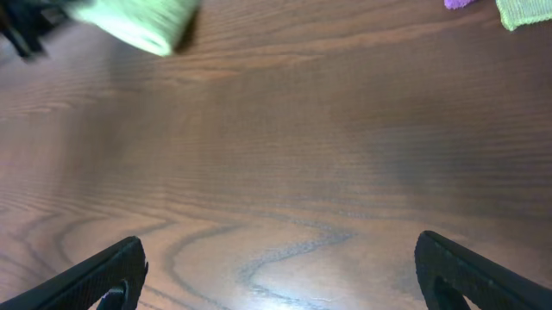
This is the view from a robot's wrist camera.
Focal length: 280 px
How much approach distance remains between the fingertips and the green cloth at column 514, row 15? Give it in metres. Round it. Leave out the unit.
0.18

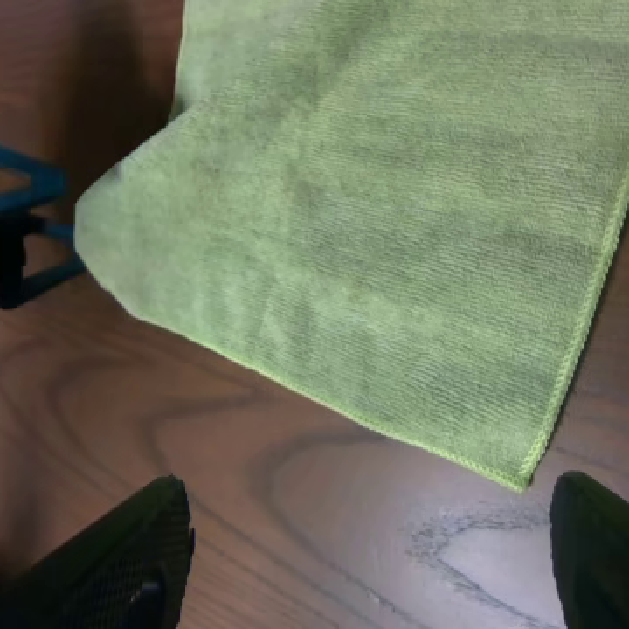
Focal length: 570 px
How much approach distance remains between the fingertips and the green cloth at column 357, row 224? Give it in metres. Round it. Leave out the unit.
0.18

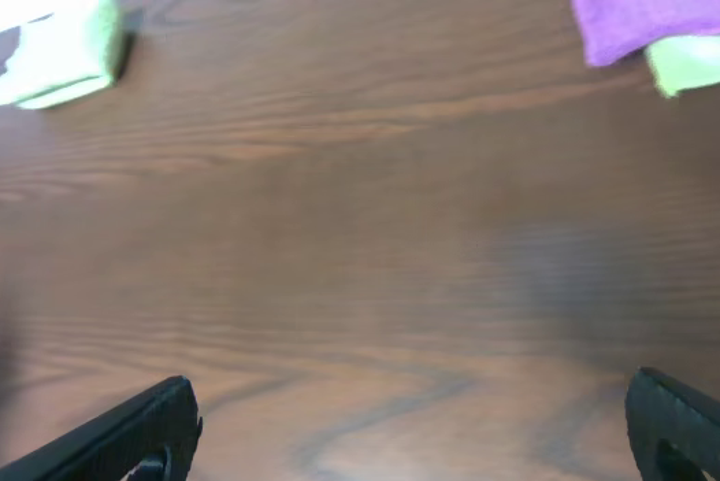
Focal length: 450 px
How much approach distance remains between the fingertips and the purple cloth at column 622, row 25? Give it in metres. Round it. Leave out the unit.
0.25

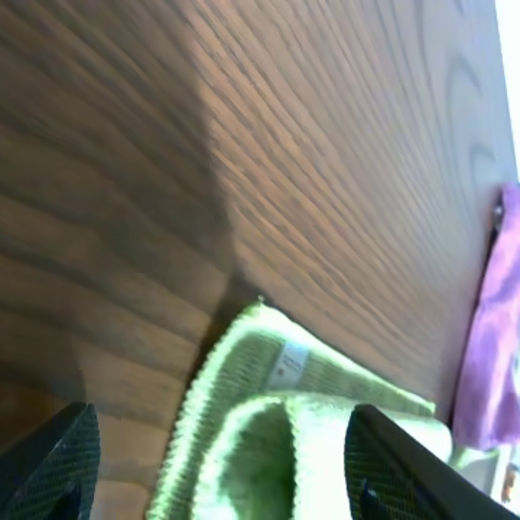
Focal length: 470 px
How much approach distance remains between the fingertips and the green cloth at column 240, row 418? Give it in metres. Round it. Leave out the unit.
0.04

